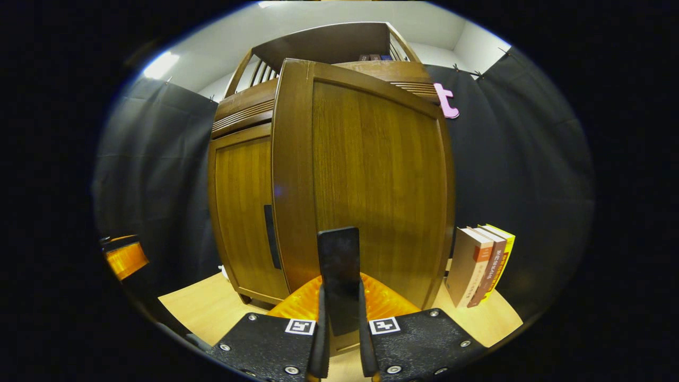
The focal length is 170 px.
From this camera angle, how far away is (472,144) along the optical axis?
2.345 ft

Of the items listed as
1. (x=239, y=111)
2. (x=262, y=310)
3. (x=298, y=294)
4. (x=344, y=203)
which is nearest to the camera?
(x=298, y=294)

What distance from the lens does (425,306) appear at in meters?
0.302

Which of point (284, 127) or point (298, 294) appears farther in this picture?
point (284, 127)

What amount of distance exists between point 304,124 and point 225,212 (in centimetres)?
35.0

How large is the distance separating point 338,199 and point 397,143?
4.81 inches

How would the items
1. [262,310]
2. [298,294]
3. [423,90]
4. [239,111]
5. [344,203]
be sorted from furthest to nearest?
[262,310] > [239,111] > [423,90] > [344,203] > [298,294]

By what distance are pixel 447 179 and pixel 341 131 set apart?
0.727 ft

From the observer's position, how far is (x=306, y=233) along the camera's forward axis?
16.2 centimetres

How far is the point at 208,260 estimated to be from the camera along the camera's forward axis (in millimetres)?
921

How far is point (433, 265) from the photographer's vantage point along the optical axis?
0.932 ft

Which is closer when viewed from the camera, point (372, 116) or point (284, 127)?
point (284, 127)

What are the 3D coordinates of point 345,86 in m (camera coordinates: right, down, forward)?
(0.006, -0.155, 0.173)

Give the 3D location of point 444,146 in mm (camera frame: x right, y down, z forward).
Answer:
(193, -102, 260)

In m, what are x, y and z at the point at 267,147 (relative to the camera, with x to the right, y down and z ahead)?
(-0.155, -0.116, 0.324)

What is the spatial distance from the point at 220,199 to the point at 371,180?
0.379 metres

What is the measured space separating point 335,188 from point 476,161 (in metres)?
0.966

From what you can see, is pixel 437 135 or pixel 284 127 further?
pixel 437 135

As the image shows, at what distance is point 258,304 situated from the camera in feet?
1.464

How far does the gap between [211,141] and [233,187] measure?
0.635 ft

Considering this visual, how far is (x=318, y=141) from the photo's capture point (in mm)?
168

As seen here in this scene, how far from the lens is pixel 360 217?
19.1cm

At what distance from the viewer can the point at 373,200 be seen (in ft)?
0.656
